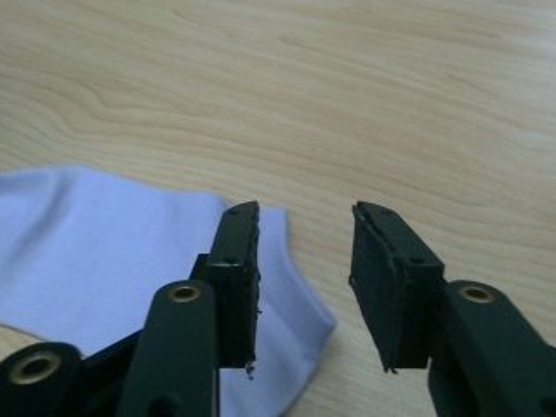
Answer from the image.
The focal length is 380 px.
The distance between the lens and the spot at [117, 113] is 22.4 centimeters.
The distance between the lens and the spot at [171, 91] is 23.4 centimeters.
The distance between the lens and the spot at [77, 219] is 17.8 centimeters.
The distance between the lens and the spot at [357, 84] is 23.3 centimeters.
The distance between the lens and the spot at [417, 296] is 7.2 centimeters.
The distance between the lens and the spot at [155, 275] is 16.1 centimeters.
